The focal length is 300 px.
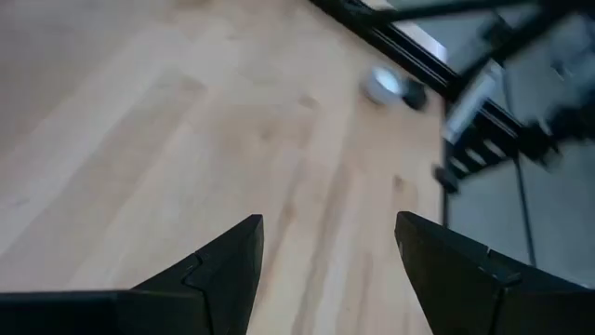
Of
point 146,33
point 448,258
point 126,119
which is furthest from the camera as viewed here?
point 146,33

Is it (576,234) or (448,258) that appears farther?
(576,234)

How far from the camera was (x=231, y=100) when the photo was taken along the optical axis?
360 millimetres

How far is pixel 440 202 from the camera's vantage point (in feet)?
1.51

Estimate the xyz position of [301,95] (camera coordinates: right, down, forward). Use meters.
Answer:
(0.002, -0.104, 0.417)

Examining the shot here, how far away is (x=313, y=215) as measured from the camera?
1.138 feet

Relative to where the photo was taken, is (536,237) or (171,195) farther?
(536,237)

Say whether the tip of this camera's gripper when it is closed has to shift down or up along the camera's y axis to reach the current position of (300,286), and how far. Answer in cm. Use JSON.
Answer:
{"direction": "down", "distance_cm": 9.8}

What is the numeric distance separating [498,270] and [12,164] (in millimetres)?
324

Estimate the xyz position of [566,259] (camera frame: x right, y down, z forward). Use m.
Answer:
(1.949, 0.647, 2.178)

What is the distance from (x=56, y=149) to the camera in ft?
0.84

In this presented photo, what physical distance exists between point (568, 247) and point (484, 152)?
2350 mm

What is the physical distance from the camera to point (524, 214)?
2171mm

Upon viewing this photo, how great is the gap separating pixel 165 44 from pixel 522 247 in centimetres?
241.4

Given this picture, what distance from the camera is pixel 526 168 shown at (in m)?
2.47

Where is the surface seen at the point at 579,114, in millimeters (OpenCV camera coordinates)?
(540, -107, 575)

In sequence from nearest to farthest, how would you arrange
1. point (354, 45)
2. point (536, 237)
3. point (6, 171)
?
point (6, 171) < point (354, 45) < point (536, 237)

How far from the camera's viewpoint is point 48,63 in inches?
11.09

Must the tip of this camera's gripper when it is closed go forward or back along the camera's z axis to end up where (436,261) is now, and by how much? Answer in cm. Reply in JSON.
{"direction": "back", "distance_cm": 2.9}

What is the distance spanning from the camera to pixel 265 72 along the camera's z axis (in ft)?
1.33

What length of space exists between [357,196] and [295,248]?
11.6cm

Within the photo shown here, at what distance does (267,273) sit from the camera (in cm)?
29.6

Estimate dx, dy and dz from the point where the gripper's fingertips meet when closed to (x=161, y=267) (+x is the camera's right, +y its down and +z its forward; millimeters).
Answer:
(-129, 64, 147)

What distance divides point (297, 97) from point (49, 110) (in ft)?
0.88

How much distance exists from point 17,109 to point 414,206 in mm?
454

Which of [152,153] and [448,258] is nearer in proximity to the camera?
[448,258]

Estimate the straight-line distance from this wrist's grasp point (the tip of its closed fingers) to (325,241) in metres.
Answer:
0.24
